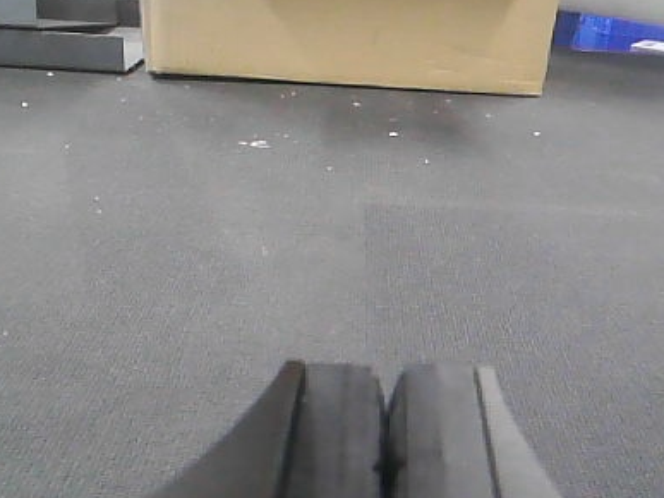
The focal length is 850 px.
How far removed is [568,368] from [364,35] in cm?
58.4

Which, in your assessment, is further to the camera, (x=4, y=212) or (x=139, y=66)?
(x=139, y=66)

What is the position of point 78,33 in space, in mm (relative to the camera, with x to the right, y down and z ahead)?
(-265, -226, 902)

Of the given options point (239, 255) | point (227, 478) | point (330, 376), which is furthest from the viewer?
point (239, 255)

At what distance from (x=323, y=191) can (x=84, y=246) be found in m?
0.183

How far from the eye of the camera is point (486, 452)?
0.307 ft

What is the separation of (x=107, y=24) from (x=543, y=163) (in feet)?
2.195

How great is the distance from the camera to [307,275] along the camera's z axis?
0.491 meters

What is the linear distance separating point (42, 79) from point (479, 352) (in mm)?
627

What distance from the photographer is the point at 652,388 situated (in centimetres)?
39.8

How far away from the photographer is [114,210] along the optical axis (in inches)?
22.32

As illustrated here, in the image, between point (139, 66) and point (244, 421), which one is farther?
point (139, 66)

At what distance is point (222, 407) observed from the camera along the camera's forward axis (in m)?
0.366

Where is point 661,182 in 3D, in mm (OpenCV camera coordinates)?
(273, -55, 693)

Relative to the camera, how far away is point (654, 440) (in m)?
0.361

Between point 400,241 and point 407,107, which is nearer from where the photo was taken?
point 400,241

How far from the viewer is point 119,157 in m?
0.667

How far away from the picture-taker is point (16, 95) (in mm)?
822

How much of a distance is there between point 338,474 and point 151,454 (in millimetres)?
262

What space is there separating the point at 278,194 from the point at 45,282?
0.196m

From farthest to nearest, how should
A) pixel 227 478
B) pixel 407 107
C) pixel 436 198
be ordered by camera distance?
pixel 407 107 → pixel 436 198 → pixel 227 478

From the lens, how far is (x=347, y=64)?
36.28 inches

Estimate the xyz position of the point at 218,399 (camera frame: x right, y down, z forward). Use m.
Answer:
(-0.049, 0.065, 0.372)
